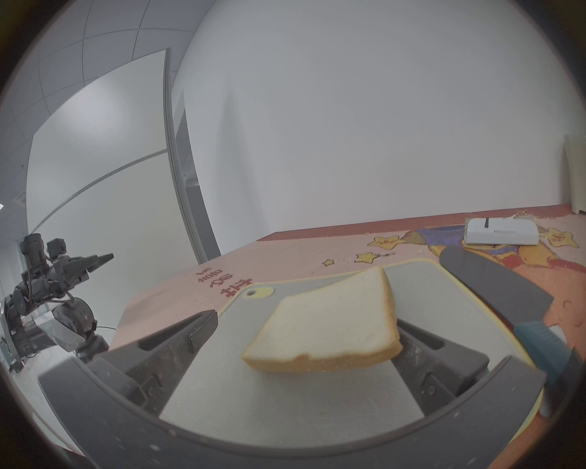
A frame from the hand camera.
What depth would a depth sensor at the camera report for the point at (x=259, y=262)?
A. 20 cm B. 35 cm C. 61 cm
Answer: B.
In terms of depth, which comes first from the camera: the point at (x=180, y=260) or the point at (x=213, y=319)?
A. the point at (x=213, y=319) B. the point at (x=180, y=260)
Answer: A.
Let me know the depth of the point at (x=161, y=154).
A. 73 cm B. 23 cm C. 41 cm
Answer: C.
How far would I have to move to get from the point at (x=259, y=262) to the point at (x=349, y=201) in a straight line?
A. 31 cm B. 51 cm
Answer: A.
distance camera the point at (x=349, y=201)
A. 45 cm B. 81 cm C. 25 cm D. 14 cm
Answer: A.
